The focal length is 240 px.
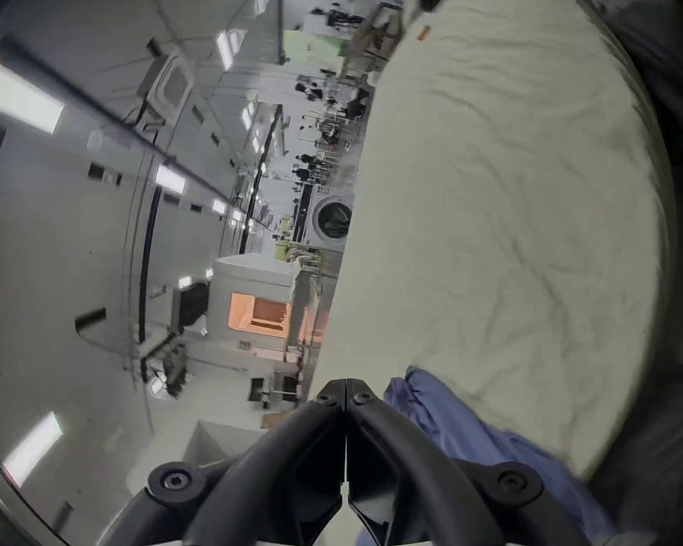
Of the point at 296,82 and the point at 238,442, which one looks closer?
the point at 238,442

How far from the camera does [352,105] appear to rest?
165.94 inches

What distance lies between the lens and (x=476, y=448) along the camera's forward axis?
205mm

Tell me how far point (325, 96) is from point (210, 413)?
7.600 meters

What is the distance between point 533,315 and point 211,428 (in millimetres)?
6246

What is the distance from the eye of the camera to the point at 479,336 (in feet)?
0.942

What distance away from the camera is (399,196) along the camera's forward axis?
645mm

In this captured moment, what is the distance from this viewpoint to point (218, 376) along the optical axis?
6.069 meters

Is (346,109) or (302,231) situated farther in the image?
(346,109)

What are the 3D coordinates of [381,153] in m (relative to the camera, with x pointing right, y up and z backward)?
(0.154, 0.461, -0.860)

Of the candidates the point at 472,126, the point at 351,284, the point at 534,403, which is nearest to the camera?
the point at 534,403

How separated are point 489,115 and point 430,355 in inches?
16.68

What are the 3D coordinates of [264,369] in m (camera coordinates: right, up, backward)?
(-2.226, -2.780, -6.399)

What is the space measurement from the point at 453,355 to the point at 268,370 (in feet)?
23.072

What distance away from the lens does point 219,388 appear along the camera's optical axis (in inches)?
217.53

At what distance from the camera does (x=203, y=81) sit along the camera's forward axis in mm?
5115

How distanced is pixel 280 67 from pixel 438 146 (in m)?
8.191

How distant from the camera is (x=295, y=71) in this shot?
18.586 feet

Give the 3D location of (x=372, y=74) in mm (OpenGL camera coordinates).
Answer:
(584, 3735, -3537)

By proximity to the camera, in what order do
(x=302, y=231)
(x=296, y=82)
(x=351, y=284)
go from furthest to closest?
(x=296, y=82) > (x=302, y=231) > (x=351, y=284)

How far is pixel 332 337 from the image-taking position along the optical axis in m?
1.066

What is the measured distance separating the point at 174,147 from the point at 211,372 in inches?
276.27

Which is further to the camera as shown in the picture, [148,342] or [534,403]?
[148,342]
